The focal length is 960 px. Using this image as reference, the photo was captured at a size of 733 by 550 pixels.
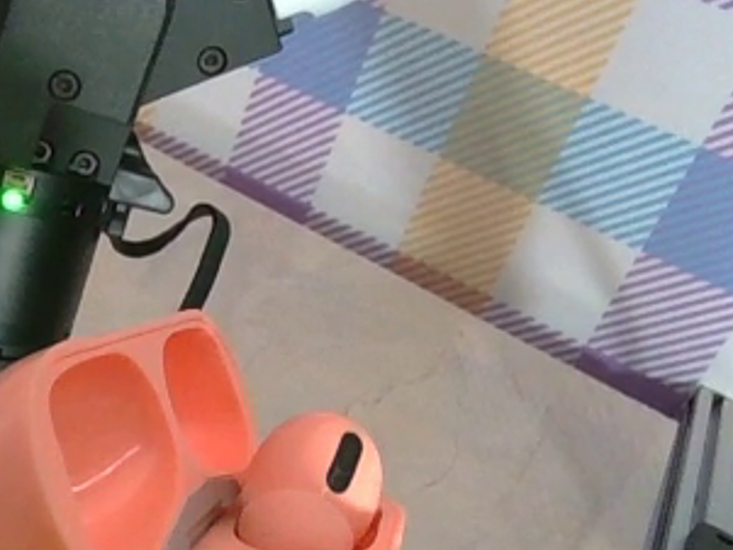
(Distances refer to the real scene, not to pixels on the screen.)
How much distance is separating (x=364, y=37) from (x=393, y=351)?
293mm

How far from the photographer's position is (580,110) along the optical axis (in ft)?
2.522

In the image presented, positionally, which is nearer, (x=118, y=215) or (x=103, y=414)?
(x=103, y=414)

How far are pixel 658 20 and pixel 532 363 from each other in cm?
25.9

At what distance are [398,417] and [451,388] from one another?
6.8 cm

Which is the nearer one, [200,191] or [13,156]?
[13,156]

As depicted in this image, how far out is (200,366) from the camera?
0.112 meters

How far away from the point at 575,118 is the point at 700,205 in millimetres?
112

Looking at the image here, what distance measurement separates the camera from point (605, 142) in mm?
768

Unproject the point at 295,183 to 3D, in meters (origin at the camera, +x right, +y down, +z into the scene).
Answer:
(-0.065, -0.080, 0.867)

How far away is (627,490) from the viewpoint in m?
0.605

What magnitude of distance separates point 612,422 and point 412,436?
0.586 ft

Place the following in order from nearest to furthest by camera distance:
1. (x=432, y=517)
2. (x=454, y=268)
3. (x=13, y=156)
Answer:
(x=13, y=156)
(x=432, y=517)
(x=454, y=268)

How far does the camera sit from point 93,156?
20.3cm

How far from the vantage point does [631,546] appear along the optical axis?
0.553 meters

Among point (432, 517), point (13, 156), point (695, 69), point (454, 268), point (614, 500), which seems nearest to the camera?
point (13, 156)

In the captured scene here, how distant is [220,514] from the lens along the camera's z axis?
9.8 cm

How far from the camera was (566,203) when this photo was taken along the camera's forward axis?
2.591 feet

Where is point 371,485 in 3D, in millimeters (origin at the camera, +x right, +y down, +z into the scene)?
(0, 23, 104)

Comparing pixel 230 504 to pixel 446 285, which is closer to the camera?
pixel 230 504

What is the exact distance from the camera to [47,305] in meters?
0.236

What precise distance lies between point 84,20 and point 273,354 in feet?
1.376

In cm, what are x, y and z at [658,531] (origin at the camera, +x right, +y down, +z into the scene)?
(17.1, 15.2, 57.9)
